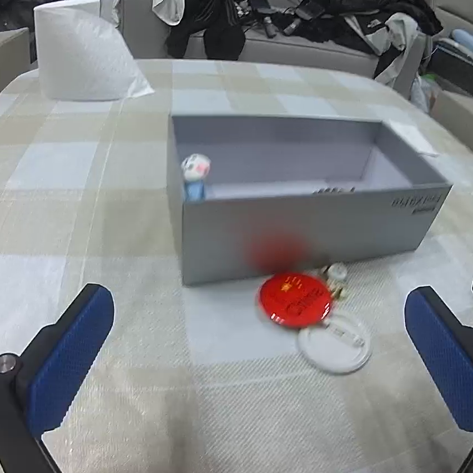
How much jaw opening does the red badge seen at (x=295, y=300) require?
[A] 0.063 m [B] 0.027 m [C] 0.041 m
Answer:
[C] 0.041 m
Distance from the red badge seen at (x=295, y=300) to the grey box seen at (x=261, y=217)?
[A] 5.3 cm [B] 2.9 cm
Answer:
[A] 5.3 cm
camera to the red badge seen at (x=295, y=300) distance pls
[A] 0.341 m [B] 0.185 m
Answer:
[B] 0.185 m
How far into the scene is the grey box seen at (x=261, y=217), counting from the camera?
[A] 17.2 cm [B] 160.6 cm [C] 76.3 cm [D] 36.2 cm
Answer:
[A] 17.2 cm
